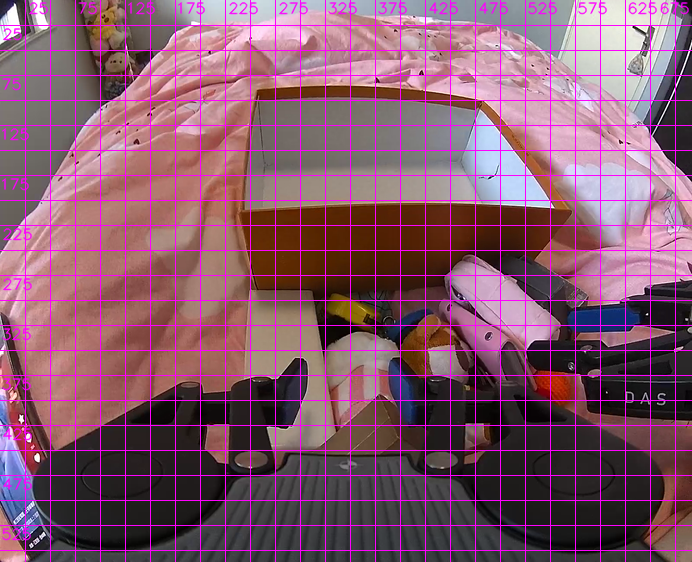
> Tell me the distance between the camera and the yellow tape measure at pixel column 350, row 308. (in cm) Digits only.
27.6
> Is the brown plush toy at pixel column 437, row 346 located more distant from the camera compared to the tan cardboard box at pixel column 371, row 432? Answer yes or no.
Yes
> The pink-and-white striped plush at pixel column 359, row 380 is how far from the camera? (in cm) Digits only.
21.4
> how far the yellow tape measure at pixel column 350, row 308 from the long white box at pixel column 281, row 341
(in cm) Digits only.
6.8
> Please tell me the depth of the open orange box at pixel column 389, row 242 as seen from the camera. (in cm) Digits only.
25.4
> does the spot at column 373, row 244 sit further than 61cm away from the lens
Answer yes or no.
No
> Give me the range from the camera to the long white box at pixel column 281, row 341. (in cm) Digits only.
23.9
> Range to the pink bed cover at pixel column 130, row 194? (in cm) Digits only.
23.0
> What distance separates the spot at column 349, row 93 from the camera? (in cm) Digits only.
33.5
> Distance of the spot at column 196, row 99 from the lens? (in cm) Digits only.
44.1
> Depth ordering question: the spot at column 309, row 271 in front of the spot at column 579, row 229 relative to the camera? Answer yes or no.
Yes
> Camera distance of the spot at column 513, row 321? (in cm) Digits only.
22.2
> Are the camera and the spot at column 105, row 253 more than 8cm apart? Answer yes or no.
Yes
